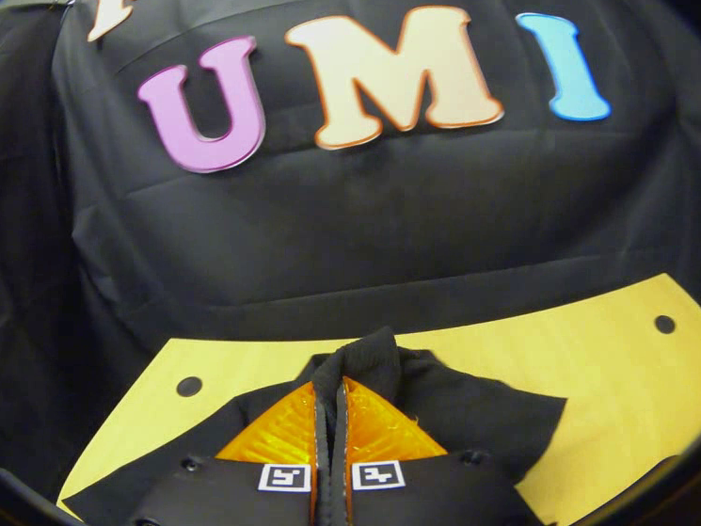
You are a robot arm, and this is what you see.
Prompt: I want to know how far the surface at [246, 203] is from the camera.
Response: approximately 60.0 centimeters

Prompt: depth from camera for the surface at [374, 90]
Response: approximately 48.3 centimeters

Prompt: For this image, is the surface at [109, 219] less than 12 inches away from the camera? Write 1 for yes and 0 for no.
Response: 0

